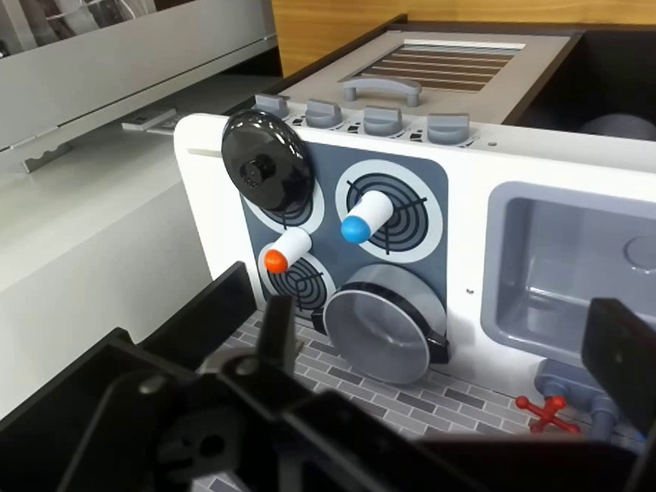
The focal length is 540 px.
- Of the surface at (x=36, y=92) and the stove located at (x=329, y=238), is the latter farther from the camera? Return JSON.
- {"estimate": false}
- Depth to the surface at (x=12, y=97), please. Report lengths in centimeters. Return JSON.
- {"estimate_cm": 83.4}
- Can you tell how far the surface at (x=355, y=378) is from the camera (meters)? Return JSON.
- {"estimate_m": 0.634}
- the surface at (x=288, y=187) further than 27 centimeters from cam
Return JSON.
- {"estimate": true}
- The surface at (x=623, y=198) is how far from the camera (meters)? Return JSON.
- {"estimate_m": 0.398}
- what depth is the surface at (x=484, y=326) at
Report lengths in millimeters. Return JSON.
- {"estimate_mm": 548}
